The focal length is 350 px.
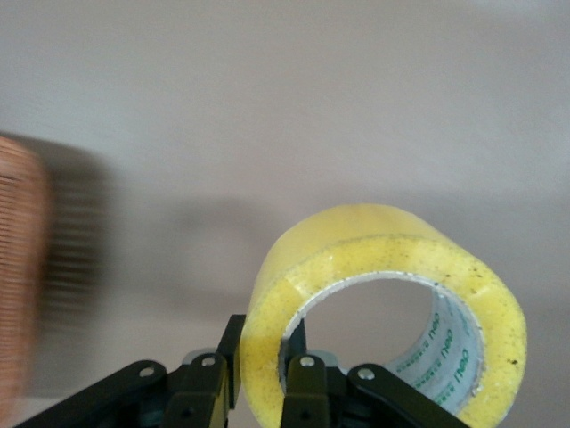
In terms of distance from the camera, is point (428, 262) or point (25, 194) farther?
point (25, 194)

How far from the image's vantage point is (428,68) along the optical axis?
1.075ft

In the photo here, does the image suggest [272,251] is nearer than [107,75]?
Yes

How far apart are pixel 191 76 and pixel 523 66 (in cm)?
31.9

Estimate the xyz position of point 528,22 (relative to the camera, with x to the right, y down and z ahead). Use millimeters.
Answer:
(231, -187, 329)

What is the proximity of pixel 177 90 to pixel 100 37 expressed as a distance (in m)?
0.078

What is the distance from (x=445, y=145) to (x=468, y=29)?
11.0cm

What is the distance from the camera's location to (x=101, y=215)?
0.318 metres

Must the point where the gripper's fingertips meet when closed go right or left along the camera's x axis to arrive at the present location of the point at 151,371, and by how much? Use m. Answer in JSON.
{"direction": "left", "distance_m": 0.033}

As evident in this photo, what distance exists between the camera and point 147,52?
30.5 centimetres

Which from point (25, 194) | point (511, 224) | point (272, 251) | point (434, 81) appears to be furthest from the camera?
point (511, 224)

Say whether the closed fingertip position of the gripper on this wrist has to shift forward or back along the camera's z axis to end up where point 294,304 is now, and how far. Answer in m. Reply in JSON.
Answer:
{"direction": "back", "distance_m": 0.043}

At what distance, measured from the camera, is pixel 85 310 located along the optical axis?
327 millimetres

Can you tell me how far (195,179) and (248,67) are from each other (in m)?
0.114

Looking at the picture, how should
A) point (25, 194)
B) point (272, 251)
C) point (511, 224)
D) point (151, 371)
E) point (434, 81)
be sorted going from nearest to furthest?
point (151, 371) → point (272, 251) → point (25, 194) → point (434, 81) → point (511, 224)

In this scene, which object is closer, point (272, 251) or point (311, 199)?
point (272, 251)

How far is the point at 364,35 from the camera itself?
319 millimetres

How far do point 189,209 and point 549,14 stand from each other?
391mm

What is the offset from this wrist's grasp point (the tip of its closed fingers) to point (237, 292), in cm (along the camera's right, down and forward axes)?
(-4.0, 1.2, 17.7)

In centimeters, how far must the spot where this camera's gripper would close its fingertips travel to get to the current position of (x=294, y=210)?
18.6

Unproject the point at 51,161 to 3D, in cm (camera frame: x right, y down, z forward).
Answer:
(-21.3, -5.0, 30.8)

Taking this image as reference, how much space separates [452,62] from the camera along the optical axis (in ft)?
1.079

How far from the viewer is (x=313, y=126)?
326 mm

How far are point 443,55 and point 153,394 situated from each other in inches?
14.13

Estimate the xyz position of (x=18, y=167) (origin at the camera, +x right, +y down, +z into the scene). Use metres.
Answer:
(-0.196, -0.037, 0.249)

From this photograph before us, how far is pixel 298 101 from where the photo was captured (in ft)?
1.057

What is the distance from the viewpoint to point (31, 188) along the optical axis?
0.251 metres
